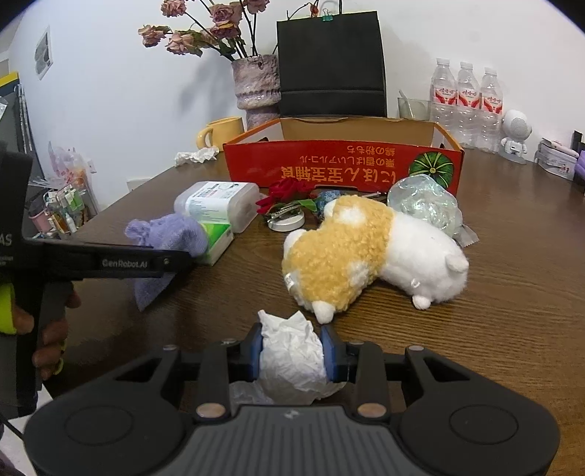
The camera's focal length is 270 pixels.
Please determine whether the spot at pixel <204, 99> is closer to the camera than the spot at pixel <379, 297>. No
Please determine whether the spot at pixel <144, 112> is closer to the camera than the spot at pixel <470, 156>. No
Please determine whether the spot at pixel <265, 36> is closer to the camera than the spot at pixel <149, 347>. No
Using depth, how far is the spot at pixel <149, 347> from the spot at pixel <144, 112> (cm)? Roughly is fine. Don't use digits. One hundred fourteen centimetres
